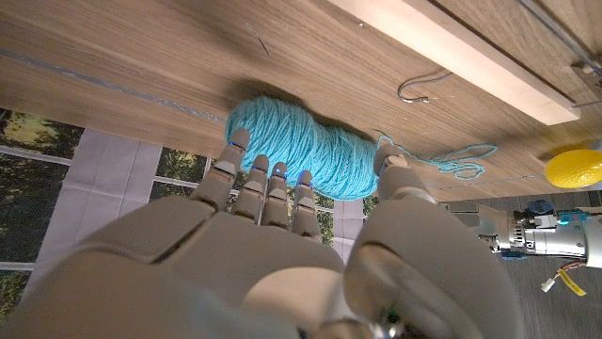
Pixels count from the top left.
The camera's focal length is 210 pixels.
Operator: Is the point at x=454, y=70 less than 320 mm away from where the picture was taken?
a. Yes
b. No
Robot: a
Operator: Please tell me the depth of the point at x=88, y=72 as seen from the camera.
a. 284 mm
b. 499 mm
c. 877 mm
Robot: a
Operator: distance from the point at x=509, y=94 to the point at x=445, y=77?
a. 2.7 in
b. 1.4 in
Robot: a
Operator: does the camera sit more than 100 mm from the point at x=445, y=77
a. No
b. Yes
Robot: b
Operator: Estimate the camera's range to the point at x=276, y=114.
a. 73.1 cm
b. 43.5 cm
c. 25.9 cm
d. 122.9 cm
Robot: c
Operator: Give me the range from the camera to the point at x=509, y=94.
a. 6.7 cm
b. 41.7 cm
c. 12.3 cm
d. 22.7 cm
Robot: d
